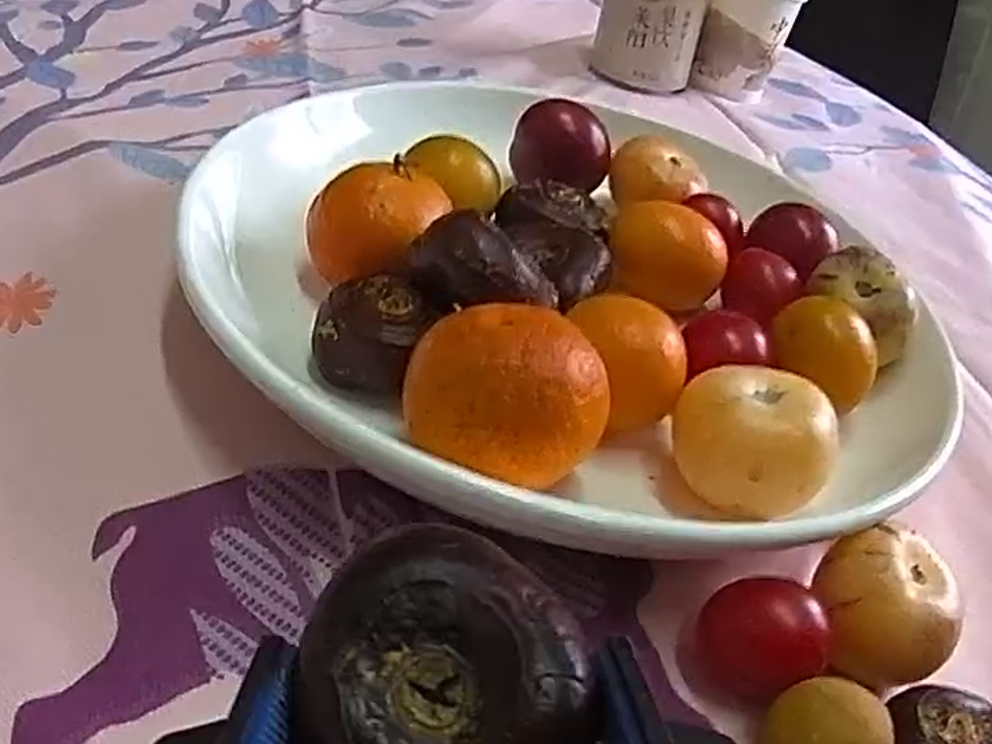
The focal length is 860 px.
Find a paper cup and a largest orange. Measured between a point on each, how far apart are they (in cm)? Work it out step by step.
Paper cup: at (749, 15), depth ≈ 46.9 cm
Largest orange: at (504, 392), depth ≈ 18.1 cm
Offset across the image ≈ 32.2 cm
Depth offset = 46.9 − 18.1 = 28.8 cm
Total distance = √(offset across the image² + depth offset²) = √(32.2² + 28.8²) = 43.2 cm
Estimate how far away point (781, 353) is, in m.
0.239
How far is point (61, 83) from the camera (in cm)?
39.7
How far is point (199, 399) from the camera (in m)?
0.230
